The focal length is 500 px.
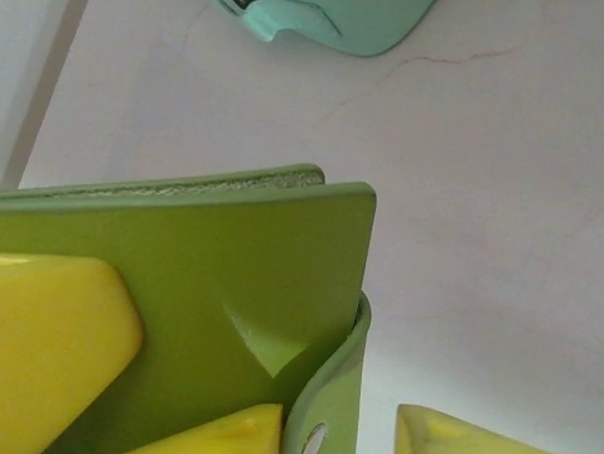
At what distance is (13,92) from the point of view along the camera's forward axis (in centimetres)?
57.8

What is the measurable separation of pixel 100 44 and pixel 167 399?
53.3 centimetres

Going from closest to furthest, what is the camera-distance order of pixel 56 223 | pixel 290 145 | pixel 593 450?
pixel 56 223 < pixel 593 450 < pixel 290 145

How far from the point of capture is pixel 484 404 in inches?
9.83

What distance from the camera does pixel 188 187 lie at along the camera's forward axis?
0.245 feet

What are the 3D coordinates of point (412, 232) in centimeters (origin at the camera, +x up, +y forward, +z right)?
(-0.4, 29.5, 6.7)

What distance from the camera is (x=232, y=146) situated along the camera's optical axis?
1.290ft

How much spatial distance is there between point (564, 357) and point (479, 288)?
0.055 metres

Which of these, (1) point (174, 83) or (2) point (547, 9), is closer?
(2) point (547, 9)

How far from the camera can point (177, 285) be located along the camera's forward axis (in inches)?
2.85

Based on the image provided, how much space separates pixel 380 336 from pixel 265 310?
226 mm

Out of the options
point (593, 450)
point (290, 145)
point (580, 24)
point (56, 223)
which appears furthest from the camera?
point (290, 145)

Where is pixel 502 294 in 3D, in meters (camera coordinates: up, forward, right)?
(-0.036, 0.258, 0.108)

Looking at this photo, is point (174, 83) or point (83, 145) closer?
point (174, 83)

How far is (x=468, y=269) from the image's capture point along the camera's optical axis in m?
0.272

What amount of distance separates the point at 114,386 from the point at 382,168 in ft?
0.850

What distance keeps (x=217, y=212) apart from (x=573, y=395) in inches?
9.08

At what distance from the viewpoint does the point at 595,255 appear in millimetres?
238

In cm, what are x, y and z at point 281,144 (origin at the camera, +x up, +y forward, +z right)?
(6.0, 36.6, -1.4)

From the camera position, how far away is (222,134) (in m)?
0.402

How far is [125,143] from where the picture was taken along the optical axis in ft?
1.539

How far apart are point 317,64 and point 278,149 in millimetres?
67

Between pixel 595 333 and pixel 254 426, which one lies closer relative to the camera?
pixel 254 426
